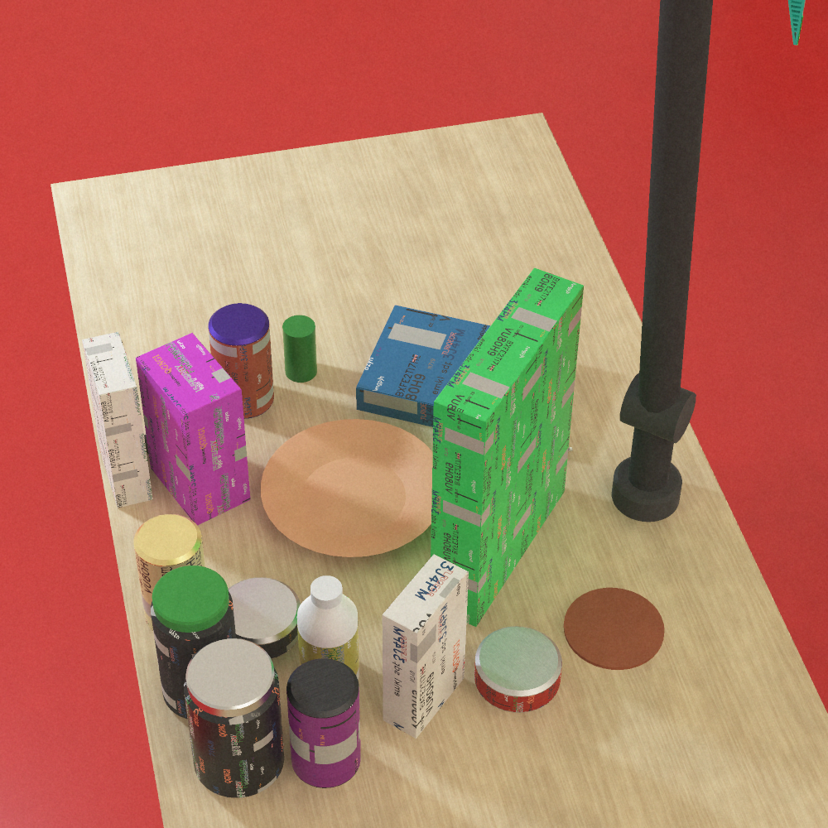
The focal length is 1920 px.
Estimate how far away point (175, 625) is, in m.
1.755
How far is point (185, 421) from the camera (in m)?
1.919
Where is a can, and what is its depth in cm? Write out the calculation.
Location: (244, 353)
Opposite edges: (237, 303), (245, 418)
Size in the image = √((245 − 237)² + (418 − 303)²) = 115 px
Real size ≈ 13.2 cm
Depth = focal length × real size ÷ size in the image = 1920 × 13.2 ÷ 115 = 220.4 cm
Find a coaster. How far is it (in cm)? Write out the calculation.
Location: (613, 628)
Opposite edges: (564, 628), (663, 628)
Size in the image = 663 − 564 = 99 px
Real size ≈ 10.0 cm
Depth = focal length × real size ÷ size in the image = 1920 × 10.0 ÷ 99 = 193.9 cm
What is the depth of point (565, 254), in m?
2.340
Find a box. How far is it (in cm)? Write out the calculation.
Location: (194, 428)
Opposite edges: (183, 336), (208, 519)
Size in the image = √((208 − 183)² + (519 − 336)²) = 185 px
Real size ≈ 19.9 cm
Depth = focal length × real size ÷ size in the image = 1920 × 19.9 ÷ 185 = 206.5 cm
